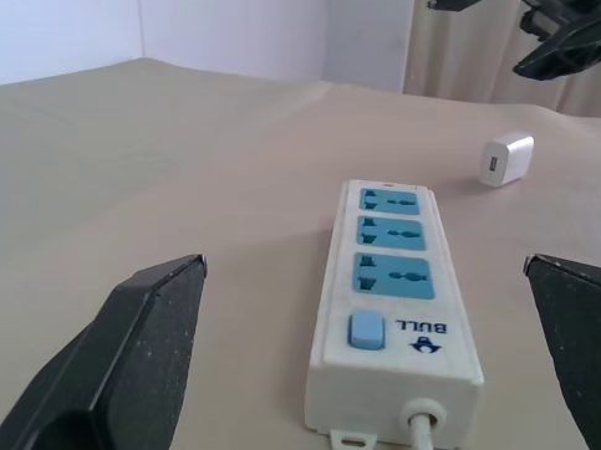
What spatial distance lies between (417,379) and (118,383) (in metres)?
0.112

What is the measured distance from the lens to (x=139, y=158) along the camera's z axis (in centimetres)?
43.0

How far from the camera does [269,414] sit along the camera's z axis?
0.181 m

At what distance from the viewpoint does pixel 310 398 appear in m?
0.164

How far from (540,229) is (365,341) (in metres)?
0.234

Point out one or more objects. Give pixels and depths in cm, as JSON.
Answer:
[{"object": "strip", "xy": [392, 298], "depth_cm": 18.7}, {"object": "white charger", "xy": [504, 160], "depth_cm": 39.0}]

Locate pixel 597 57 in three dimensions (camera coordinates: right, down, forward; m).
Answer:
(0.159, -0.090, 0.255)

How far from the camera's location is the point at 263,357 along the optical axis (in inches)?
8.20

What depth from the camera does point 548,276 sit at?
0.094m

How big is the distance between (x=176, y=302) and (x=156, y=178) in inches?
12.64

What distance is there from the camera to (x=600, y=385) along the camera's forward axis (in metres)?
0.074

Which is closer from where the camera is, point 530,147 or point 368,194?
point 368,194

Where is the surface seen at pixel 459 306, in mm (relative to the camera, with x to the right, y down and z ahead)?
(61, 31, 185)

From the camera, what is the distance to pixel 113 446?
62 millimetres

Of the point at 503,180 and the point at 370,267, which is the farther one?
the point at 503,180

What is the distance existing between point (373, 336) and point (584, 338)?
87mm

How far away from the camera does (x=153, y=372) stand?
0.075 metres

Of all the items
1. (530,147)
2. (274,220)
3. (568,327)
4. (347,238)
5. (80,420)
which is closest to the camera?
(80,420)
